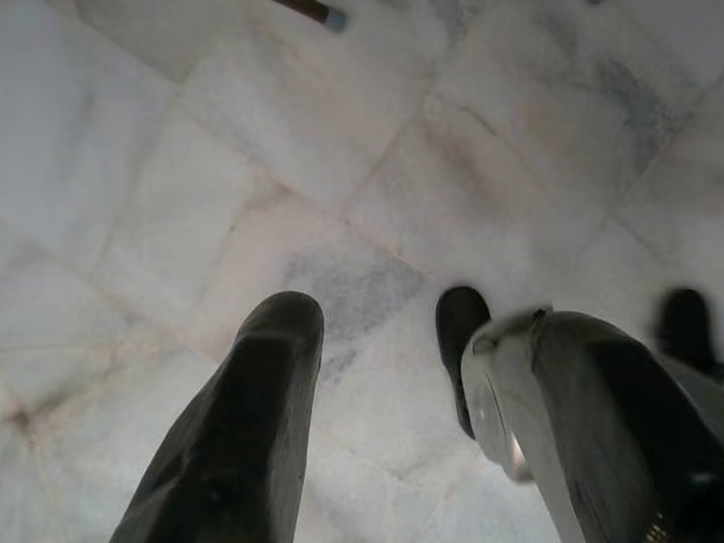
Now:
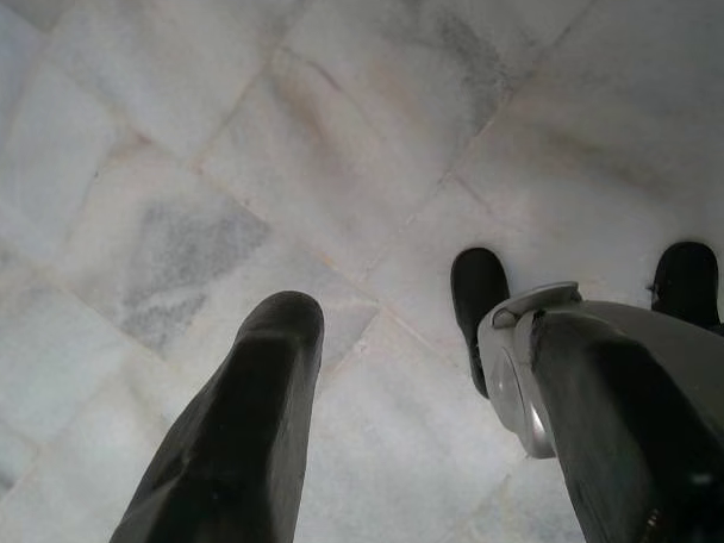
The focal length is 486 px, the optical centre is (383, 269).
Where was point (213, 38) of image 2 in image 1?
[360, 85]
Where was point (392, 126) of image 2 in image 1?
[551, 171]
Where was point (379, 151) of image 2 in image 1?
[538, 196]
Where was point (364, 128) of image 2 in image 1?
[523, 172]
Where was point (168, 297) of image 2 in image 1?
hidden
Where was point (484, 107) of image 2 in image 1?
[645, 149]
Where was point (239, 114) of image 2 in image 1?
[390, 162]
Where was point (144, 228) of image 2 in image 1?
[286, 282]
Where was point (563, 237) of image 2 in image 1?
out of view
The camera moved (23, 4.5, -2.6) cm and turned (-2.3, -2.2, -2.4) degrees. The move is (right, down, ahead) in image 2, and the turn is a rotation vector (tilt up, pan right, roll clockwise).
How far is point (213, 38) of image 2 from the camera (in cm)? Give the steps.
Match in image 1: (360, 85)
Lens distortion: small
Without the rotation = (360, 85) rotated by (2.3, 2.2, 2.4) degrees = (387, 62)
Parallax in x = 387 - 213 = 174 px
Pixels from centre = 387 - 383 = 4 px
Depth = (focal length * move right - pixels from centre * move ahead) / parallax = (486 * 23 - 4 * (-2.6)) / 174 = (11178 - (-10.4)) / 174 = 11188.4 / 174 = 64.3 cm
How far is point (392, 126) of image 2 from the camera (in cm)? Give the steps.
Match in image 1: (551, 171)
Lens distortion: small
Without the rotation = (551, 171) rotated by (2.3, 2.2, 2.4) degrees = (578, 157)
Parallax in x = 578 - 392 = 186 px
Pixels from centre = 578 - 383 = 195 px
Depth = (focal length * move right - pixels from centre * move ahead) / parallax = (486 * 23 - 195 * (-2.6)) / 186 = (11178 - (-507)) / 186 = 11685 / 186 = 62.8 cm
